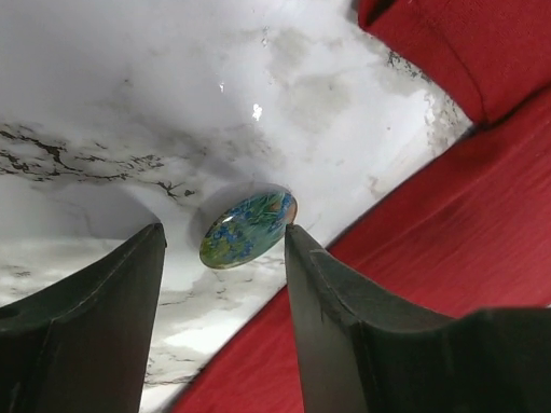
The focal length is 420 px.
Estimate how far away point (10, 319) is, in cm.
6.7
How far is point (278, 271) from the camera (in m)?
0.204
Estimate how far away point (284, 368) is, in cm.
29.6
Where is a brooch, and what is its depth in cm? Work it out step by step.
Position in the image: (248, 230)
Edge pixels: (200, 259), (294, 200)
Size in the image = √((294 - 200)² + (259 - 200)²) = 111 px
Real size ≈ 4.4 cm
Distance from the camera = focal length × real size / size in the image = 420 × 4.4 / 111 = 16.6 cm
